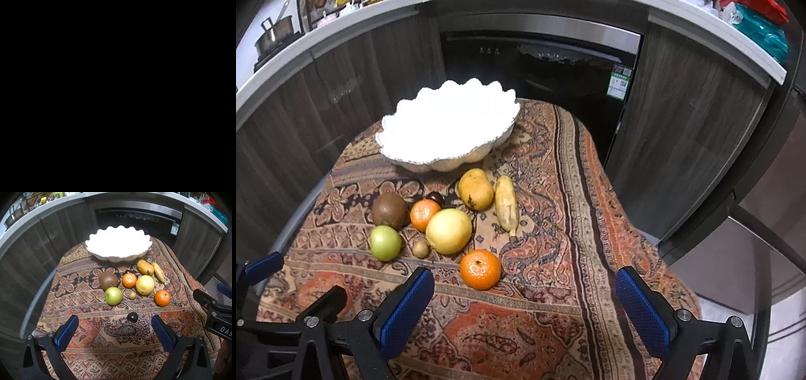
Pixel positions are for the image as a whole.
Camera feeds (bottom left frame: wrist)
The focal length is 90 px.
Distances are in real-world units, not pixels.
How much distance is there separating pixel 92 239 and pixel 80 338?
40.3 centimetres

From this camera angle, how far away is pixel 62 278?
1.049ft

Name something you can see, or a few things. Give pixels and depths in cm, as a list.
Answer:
- table [90, 338]: 20.3 cm
- white bowl [118, 242]: 40.5 cm
- patterned tablecloth [90, 331]: 21.4 cm

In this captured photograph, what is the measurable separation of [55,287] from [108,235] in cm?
35.9

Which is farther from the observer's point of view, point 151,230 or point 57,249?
point 151,230

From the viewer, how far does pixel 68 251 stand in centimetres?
42.6

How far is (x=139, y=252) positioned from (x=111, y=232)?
0.24m

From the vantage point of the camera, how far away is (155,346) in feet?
0.59

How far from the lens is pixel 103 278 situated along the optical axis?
0.25 meters

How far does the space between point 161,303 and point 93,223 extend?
725 millimetres

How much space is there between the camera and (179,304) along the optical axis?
0.745 ft

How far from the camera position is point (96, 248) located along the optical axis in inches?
14.35

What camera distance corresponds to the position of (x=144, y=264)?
0.28m

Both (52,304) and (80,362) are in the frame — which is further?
(52,304)

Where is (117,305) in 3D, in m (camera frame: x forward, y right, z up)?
(0.248, 0.006, -0.043)

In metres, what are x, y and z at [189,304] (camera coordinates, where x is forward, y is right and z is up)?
(0.220, 0.250, -0.048)

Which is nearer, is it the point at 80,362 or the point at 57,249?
the point at 80,362

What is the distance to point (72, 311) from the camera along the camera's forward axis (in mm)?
247
